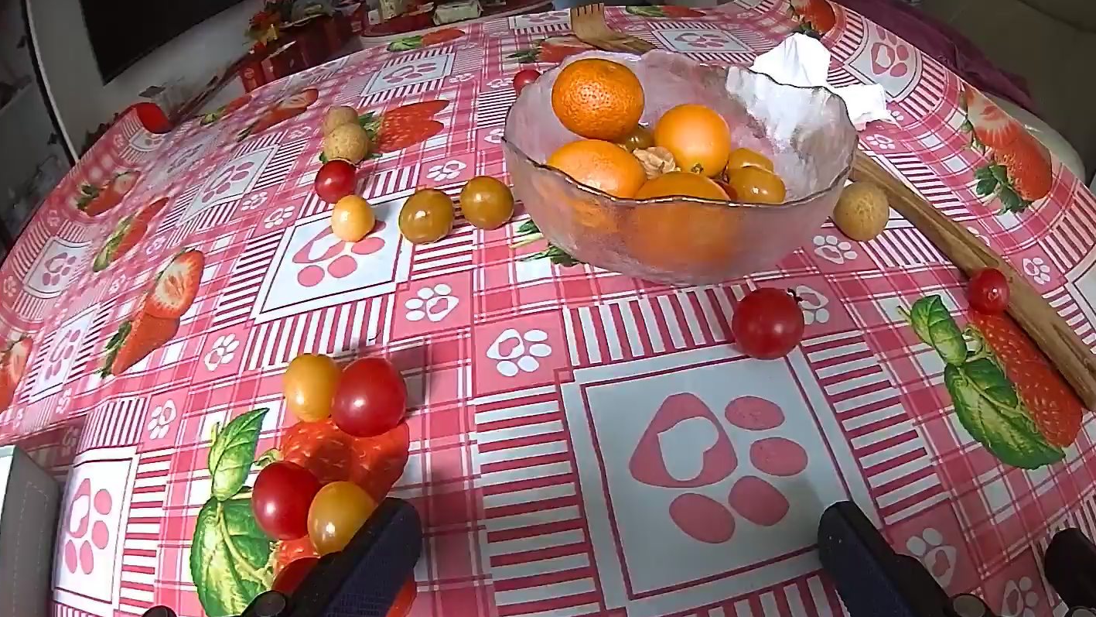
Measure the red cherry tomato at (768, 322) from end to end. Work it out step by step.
True size ≈ 2.1 cm
Endpoints: (768, 287), (768, 358)
Apparent size = 358 − 287 = 71 px
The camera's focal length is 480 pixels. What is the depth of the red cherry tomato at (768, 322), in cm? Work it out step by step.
Distance from the camera = focal length × true size / apparent size = 480 × 2.1 / 71 = 14.2 cm
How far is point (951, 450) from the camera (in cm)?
12.2
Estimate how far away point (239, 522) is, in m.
0.106
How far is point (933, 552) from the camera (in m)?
0.104
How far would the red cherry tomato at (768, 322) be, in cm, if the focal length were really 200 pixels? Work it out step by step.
Distance from the camera = focal length × true size / apparent size = 200 × 2.1 / 71 = 5.9 cm
